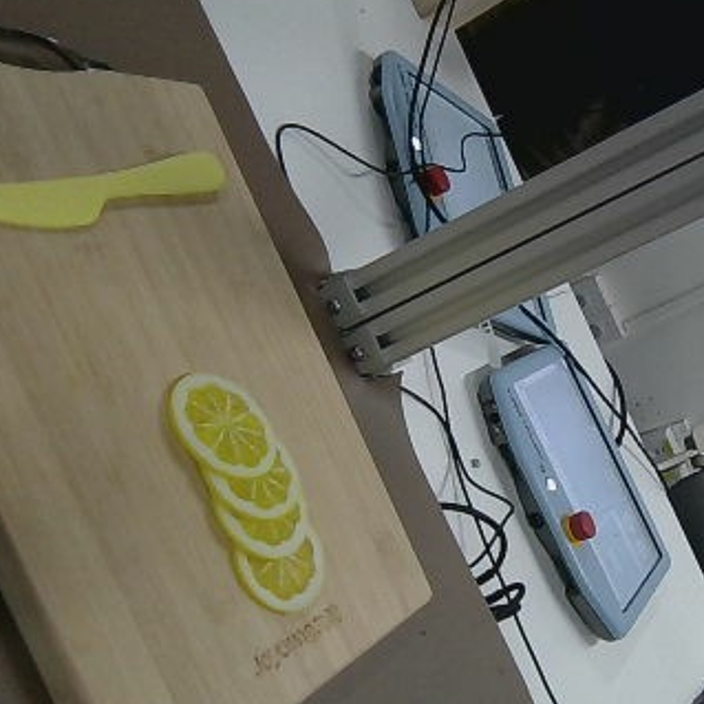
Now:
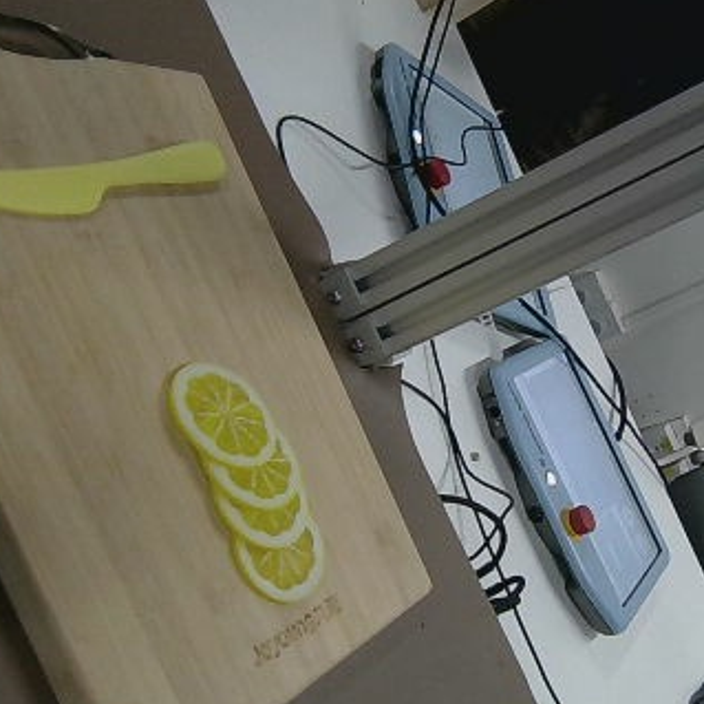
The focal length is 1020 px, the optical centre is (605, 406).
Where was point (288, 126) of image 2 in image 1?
[287, 135]
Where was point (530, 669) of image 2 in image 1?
[531, 676]
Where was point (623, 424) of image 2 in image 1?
[623, 429]
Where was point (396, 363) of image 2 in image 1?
[395, 371]
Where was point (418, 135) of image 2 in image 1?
[417, 142]
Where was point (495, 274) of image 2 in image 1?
[494, 282]
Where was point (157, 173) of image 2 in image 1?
[157, 184]
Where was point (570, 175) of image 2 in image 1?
[568, 184]
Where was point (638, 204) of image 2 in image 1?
[637, 212]
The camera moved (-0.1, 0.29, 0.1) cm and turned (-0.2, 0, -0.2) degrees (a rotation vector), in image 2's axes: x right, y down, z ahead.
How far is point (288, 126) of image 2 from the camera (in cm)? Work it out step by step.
In image 1: (287, 135)
Lens distortion: small
With the camera's turn undone = (287, 135) rotated by (0.2, 0, 0.2) degrees = (288, 130)
Disparity in y = 130 - 126 = 4 px, too small to triangulate
Depth ≈ 87.7 cm
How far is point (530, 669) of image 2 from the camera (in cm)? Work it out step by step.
In image 1: (531, 676)
Lens distortion: small
With the camera's turn undone = (531, 676) rotated by (0.2, 0, 0.2) degrees = (530, 672)
Disparity in y = 672 - 669 = 3 px, too small to triangulate
Depth ≈ 88.9 cm
